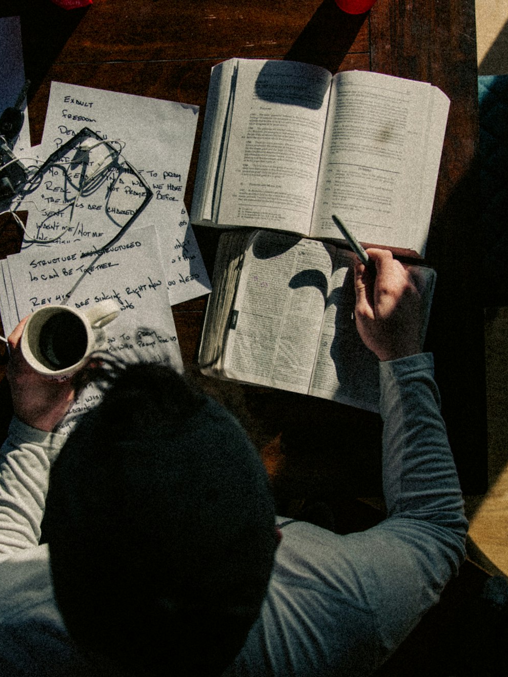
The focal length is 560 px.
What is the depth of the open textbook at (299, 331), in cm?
88.3
